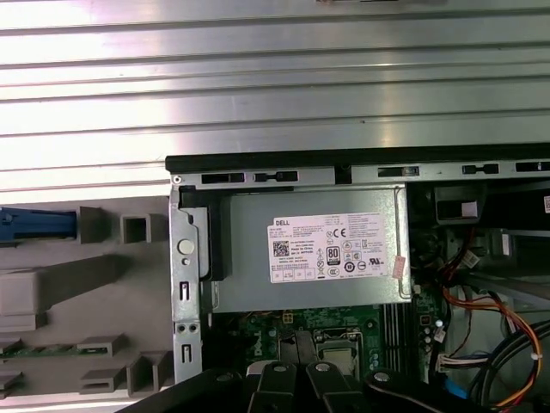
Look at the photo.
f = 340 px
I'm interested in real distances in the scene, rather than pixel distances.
Now find how far the spot at pixel (360, 261) is from the spot at pixel (57, 182). A rough figure will do.
34 centimeters
Now find how far the spot at pixel (411, 123) is from the spot at pixel (442, 335). A rough figure will do.
23 centimeters
Now find how far the spot at pixel (276, 56) is from the spot at pixel (137, 58). A rough figure will do.
16 centimeters
Find the depth of the spot at pixel (411, 123). A rough figure will do.
39 centimeters
Is the distance from the camera to the spot at pixel (360, 261) smaller than the distance from the camera to the spot at pixel (367, 115)? Answer yes or no.
Yes
depth of the spot at pixel (57, 182)
A rough figure will do.
38 centimeters
how far away is the spot at pixel (276, 56) from the camera in this shot
A rough figure will do.
39 centimeters
